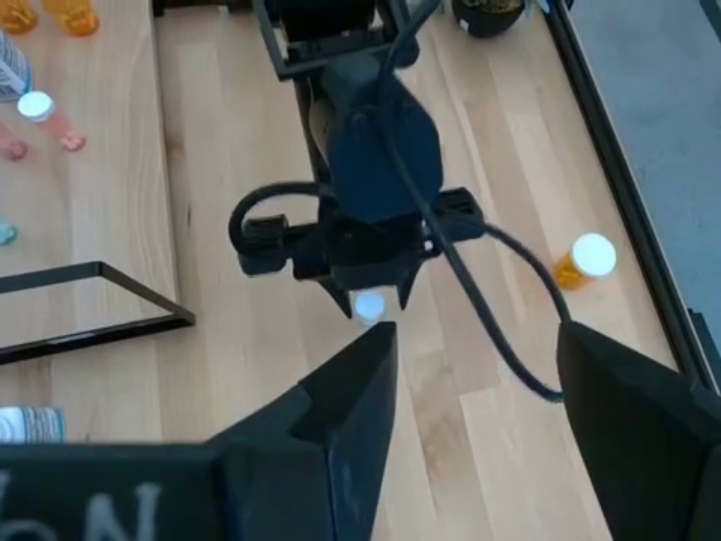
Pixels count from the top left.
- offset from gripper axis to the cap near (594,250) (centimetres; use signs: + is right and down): 15.9, 10.0
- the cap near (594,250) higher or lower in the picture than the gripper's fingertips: higher
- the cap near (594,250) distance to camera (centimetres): 48.7
